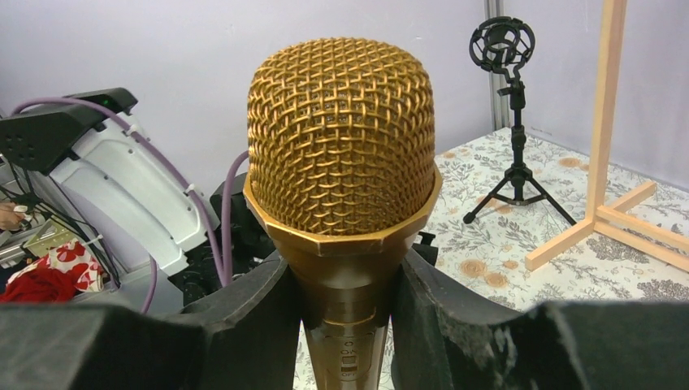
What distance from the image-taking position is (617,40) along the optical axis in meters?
0.402

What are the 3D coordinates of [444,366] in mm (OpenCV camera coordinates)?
(17, 29, 60)

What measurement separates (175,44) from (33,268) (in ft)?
1.915

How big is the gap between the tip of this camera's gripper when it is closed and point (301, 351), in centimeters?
40.6

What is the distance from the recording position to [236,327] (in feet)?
0.202

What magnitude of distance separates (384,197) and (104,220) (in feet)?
2.843

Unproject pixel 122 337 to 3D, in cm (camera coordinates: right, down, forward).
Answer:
(-2.4, 1.5, 3.6)

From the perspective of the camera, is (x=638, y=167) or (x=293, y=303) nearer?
(x=293, y=303)

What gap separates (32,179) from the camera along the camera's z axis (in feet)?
2.225

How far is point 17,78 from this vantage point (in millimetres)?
606

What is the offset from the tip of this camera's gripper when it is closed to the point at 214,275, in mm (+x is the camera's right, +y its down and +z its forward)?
(-178, 84, 318)

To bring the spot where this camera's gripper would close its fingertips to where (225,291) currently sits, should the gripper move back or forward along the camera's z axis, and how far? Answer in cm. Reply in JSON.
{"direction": "back", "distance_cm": 6.1}

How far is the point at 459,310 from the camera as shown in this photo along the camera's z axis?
0.070 metres

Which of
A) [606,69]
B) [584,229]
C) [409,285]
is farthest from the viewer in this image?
[584,229]

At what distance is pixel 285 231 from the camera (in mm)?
81

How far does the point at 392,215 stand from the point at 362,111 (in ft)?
0.082

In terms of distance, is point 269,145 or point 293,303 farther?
point 293,303

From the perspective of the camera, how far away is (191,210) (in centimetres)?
43.7

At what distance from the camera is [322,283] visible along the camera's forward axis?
0.306 feet

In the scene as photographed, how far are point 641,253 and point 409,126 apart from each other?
57.5 centimetres

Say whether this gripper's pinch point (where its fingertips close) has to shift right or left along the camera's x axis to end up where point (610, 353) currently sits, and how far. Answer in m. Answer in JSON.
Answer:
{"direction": "right", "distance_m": 0.024}

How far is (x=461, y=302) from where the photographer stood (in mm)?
77

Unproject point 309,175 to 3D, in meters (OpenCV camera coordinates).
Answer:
(-0.008, -0.005, 0.074)

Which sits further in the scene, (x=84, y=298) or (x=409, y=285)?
(x=84, y=298)

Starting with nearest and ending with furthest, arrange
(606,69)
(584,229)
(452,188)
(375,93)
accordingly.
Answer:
(375,93)
(606,69)
(584,229)
(452,188)

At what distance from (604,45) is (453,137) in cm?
53.3

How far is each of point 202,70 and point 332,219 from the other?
2.360ft
